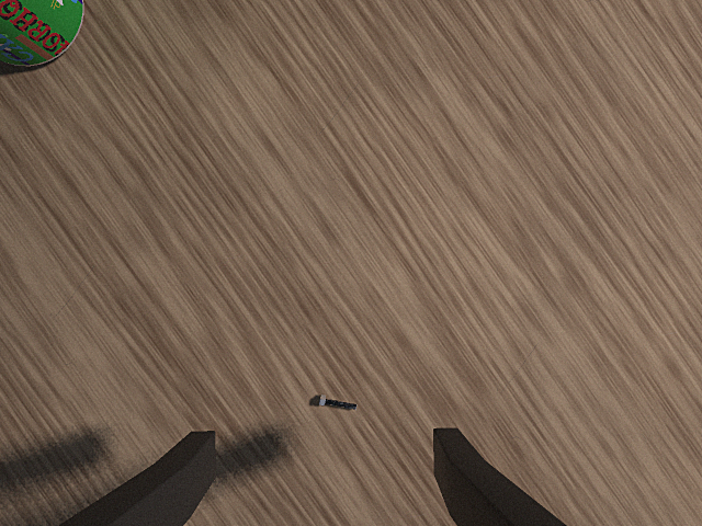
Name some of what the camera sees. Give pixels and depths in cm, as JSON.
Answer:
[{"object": "bolt", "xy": [336, 403], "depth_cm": 18.9}]

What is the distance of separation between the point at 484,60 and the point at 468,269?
3.94 inches

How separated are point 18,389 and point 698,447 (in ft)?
1.068

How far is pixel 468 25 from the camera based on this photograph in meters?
0.193

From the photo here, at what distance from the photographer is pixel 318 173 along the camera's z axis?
0.629 feet

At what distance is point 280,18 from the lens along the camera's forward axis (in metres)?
0.191

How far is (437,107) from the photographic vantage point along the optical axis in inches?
7.60

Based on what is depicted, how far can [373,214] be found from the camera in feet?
0.631

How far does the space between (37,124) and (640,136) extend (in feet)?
0.938

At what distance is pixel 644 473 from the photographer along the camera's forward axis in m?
0.196

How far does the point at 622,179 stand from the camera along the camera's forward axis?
195 mm

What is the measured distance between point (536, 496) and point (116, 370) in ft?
0.685

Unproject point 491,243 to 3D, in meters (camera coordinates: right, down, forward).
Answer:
(0.068, -0.009, 0.194)

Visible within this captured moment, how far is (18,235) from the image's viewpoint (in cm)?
18.8

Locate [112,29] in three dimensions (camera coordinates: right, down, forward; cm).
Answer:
(-11.2, -11.0, 18.9)
